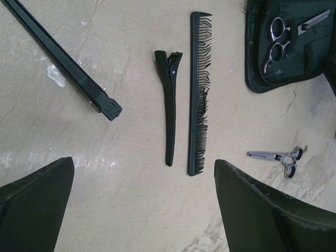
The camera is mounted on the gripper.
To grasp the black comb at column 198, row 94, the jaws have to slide right.
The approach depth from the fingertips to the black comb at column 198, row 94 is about 11.8 centimeters.
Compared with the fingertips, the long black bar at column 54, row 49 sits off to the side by 6.2 centimeters left.
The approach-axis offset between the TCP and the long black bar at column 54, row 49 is 7.4 centimeters.
